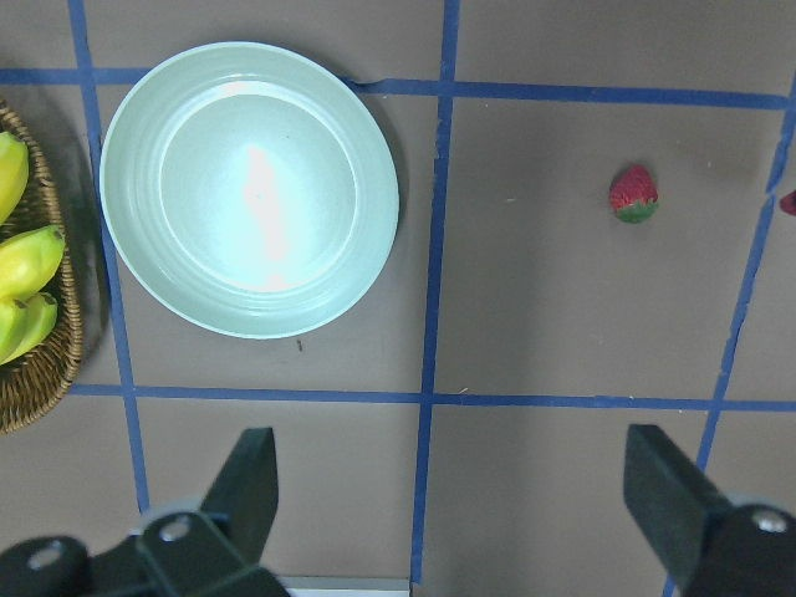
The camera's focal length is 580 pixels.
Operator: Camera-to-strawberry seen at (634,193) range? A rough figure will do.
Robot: About 39 cm.
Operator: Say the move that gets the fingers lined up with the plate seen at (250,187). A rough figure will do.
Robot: 13 cm to the left / 6 cm up.
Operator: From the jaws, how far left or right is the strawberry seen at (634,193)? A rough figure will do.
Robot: 13 cm to the right.
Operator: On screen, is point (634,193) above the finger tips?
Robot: Yes.
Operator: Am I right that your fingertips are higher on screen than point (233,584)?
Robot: Yes.
